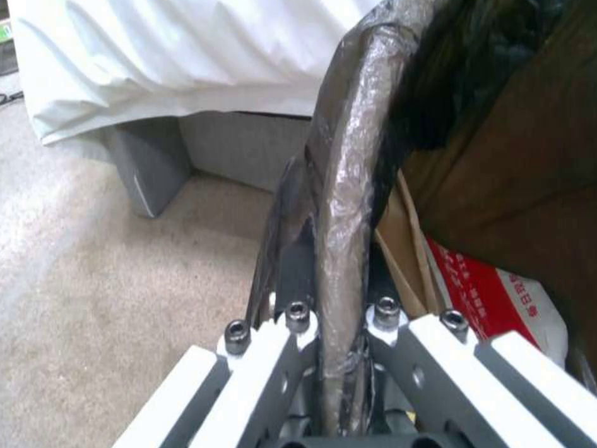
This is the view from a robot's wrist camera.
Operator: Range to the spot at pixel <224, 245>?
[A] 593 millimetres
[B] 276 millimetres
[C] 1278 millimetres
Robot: [A]
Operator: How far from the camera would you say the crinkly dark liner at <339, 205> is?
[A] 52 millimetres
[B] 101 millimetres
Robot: [B]
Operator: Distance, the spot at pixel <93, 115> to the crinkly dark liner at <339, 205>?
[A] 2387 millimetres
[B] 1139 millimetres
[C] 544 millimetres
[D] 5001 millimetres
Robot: [C]
